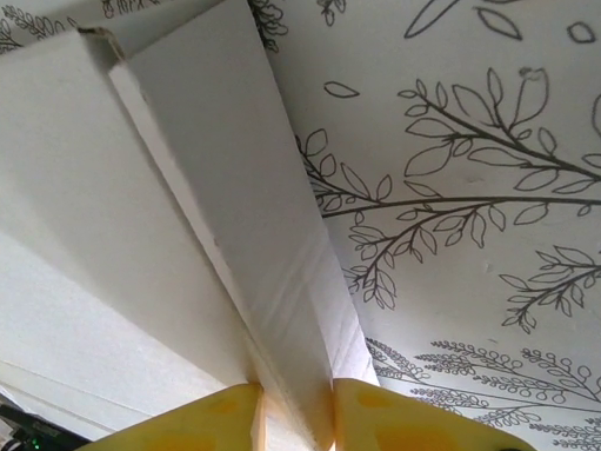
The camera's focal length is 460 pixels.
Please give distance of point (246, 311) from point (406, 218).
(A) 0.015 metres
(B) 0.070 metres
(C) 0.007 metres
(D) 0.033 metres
D
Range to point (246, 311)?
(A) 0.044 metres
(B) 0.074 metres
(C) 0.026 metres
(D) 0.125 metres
B
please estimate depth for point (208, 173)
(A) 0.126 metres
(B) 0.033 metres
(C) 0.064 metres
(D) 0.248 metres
C
